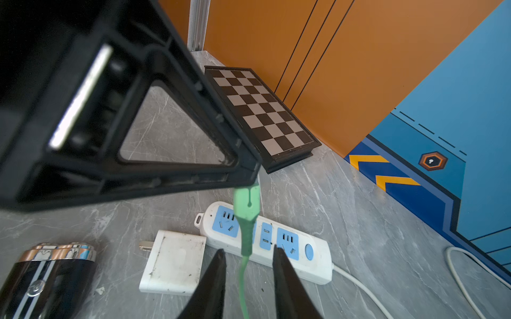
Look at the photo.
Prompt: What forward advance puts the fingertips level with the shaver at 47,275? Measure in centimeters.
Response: 3.0

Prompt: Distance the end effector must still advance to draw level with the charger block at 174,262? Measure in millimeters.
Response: 60

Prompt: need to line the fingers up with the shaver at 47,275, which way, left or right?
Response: left

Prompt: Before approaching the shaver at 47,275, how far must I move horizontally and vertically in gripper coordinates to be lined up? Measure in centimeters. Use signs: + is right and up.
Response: [-17.4, -6.6]

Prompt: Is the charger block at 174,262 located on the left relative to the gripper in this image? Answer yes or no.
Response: Yes

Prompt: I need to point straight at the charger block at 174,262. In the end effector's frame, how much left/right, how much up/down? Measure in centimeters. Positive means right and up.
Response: [-8.1, -9.2]

